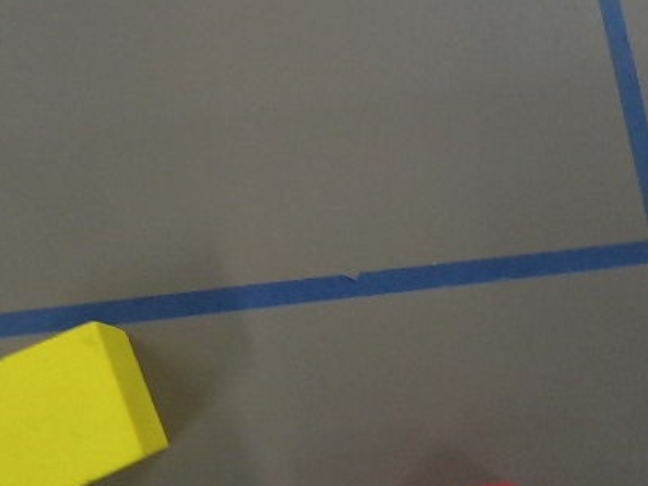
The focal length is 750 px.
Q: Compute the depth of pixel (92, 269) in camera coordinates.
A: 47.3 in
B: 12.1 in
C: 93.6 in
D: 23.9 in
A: B
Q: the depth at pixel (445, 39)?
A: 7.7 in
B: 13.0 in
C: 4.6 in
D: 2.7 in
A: B
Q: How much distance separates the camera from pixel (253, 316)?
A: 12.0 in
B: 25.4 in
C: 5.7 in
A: A
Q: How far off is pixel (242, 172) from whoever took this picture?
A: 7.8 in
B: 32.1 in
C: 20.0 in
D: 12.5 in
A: D
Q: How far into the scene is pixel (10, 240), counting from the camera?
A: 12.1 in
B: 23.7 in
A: A
